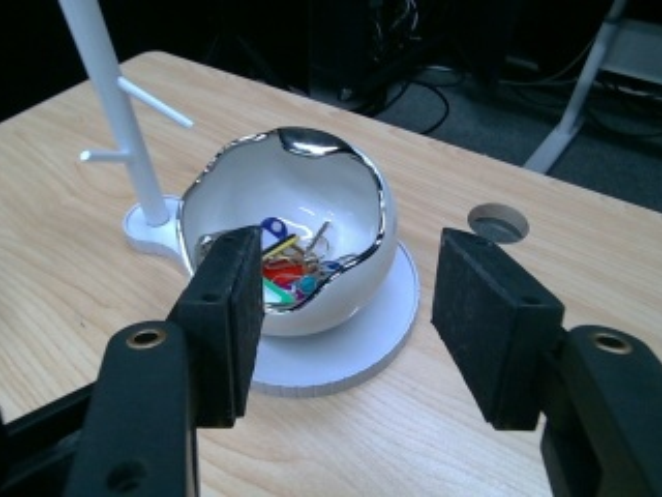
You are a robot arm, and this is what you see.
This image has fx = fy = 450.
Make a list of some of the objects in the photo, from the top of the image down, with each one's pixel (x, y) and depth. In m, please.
- white ceramic bowl: [305, 179], 0.330 m
- white round tray: [344, 357], 0.284 m
- white mug tree stand: [338, 359], 0.284 m

